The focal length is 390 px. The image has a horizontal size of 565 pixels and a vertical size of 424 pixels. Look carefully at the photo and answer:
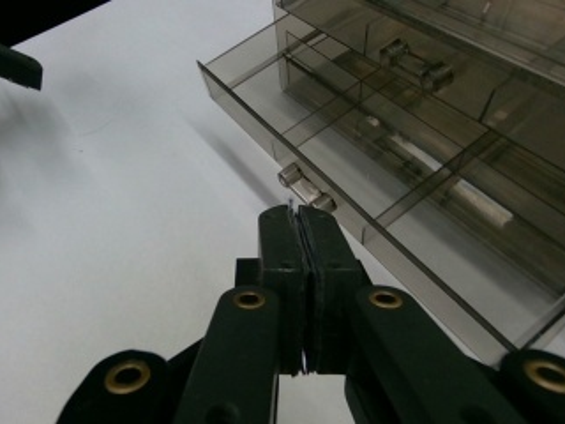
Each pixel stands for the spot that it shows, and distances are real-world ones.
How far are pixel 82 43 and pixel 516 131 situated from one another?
40.1cm

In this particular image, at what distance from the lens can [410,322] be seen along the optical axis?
0.215 ft

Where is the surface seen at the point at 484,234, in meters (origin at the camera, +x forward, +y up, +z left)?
(0.227, -0.013, -0.116)

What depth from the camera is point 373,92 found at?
0.747ft

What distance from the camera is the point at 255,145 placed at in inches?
11.10

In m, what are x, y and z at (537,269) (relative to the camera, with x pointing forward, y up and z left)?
(0.211, -0.030, -0.135)

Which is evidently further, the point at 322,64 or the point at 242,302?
the point at 322,64

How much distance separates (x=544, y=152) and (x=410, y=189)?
88 millimetres

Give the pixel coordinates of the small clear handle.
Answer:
(306, 189)

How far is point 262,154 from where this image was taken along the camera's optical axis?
10.90 inches

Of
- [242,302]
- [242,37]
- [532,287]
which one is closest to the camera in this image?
[242,302]

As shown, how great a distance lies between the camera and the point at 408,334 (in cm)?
6.2

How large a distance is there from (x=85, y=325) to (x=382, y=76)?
0.221 meters

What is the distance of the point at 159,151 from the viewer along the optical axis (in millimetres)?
288

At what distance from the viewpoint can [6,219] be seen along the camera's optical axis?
26.4 cm

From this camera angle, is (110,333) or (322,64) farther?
(322,64)

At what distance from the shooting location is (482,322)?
13.9 centimetres

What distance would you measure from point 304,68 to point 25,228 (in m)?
0.226
